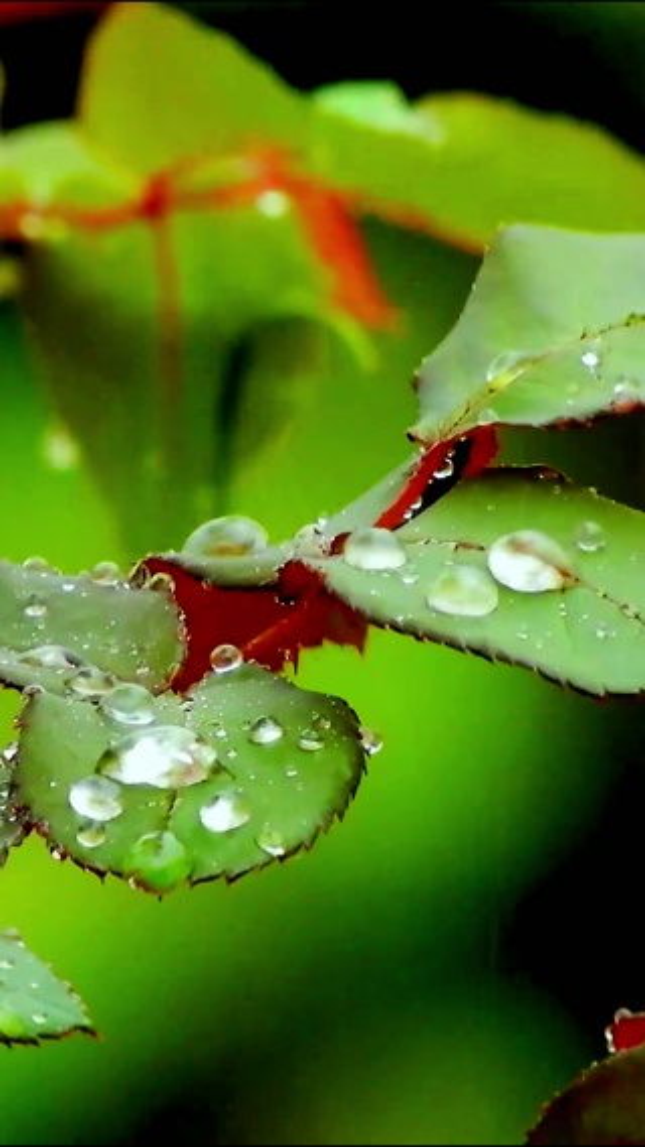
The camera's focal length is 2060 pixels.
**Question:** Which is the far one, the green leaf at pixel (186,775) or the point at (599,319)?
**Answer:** point at (599,319)

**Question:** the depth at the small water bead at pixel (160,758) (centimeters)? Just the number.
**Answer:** 13.1

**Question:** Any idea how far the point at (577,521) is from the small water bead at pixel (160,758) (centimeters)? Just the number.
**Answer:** 3.6

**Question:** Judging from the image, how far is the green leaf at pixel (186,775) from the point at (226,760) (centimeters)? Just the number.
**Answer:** 0.3

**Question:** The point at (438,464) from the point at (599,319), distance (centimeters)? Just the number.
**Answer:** 1.7

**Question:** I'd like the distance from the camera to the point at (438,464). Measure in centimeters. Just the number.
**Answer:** 15.6

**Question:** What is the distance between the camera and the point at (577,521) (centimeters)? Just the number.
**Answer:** 14.7

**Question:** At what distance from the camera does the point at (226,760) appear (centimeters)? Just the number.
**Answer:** 13.3

